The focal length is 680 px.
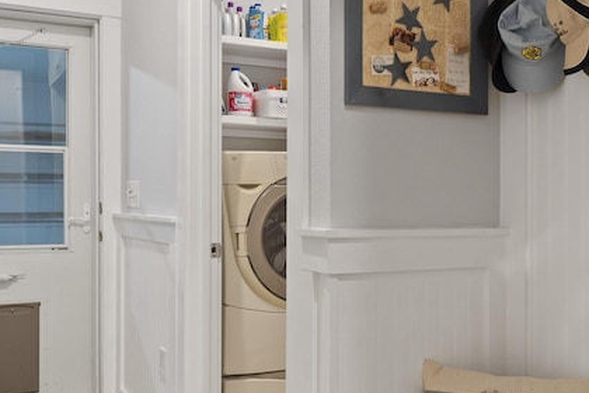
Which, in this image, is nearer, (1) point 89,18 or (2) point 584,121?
(2) point 584,121

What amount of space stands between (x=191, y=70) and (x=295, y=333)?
1221mm

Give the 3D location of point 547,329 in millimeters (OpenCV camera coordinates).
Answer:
(700, 367, 1884)

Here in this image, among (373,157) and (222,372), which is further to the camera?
(222,372)

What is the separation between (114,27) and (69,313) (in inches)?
58.4

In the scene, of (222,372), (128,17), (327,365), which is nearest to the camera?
(327,365)

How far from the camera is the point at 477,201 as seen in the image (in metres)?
2.00

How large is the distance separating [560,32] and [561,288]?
0.67m

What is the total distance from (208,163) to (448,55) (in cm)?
110

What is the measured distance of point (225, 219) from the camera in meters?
2.78

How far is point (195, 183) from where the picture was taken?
263 cm

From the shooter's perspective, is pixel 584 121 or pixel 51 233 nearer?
pixel 584 121

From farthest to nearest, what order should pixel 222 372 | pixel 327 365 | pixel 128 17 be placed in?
pixel 128 17
pixel 222 372
pixel 327 365

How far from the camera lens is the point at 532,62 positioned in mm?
1825

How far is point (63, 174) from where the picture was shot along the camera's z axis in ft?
11.4

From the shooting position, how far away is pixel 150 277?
119 inches

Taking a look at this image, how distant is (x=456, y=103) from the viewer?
1.93m

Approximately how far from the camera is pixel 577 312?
70.6 inches

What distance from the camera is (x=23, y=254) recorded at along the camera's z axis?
337 cm

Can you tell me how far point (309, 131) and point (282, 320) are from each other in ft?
4.19

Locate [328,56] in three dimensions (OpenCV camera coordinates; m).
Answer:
(0.09, -0.36, 1.77)

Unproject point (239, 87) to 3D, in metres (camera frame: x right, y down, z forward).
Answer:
(-0.24, -0.47, 2.93)

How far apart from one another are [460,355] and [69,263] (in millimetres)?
2251
